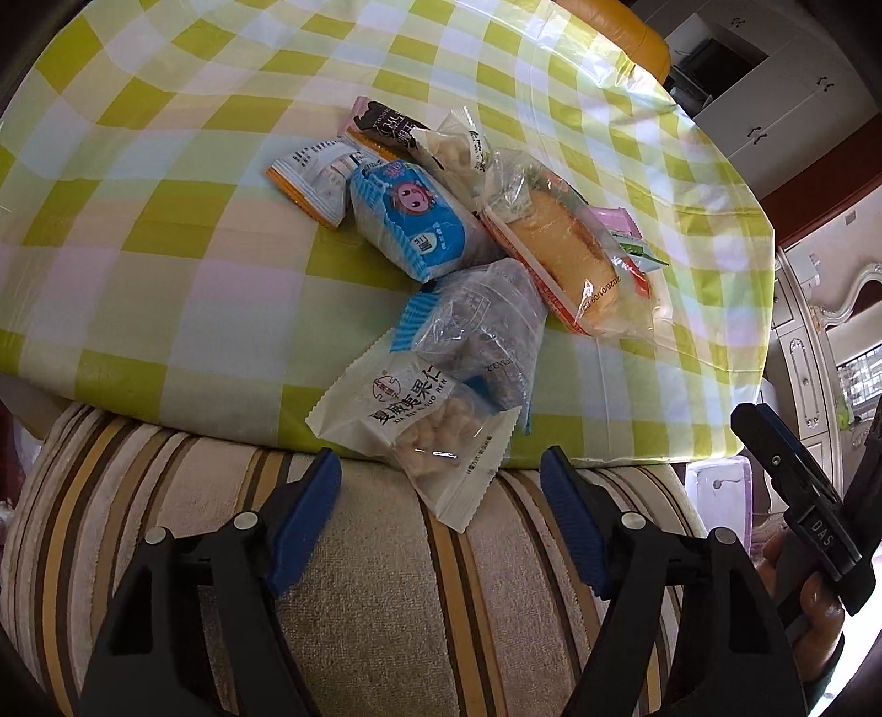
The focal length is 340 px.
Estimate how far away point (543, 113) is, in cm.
34.2
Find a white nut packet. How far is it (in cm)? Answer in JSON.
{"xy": [424, 435], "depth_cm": 13.7}
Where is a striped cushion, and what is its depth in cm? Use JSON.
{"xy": [386, 578], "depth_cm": 9.4}
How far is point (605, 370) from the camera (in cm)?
22.5
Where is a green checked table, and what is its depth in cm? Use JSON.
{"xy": [165, 230], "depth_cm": 12.6}
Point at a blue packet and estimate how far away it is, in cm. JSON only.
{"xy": [408, 220], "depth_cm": 13.6}
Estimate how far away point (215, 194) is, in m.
0.144
